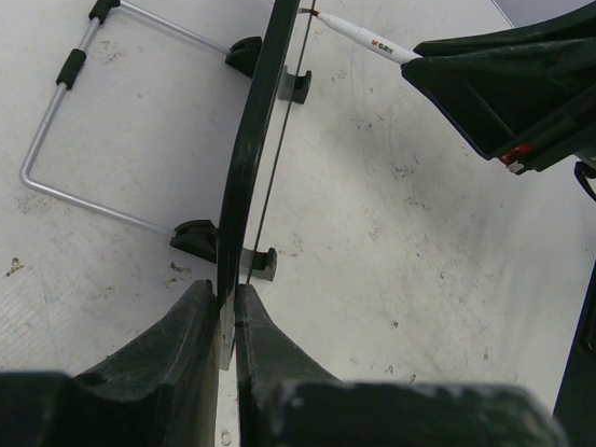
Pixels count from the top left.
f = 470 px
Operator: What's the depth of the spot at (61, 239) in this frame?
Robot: ~10.1in.
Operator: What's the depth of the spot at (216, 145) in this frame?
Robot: ~13.3in.
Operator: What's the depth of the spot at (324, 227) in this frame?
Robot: ~14.7in.
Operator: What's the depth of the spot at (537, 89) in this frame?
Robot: ~11.0in.
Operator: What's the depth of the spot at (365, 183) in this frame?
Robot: ~16.3in.
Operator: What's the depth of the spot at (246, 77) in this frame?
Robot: ~14.8in.
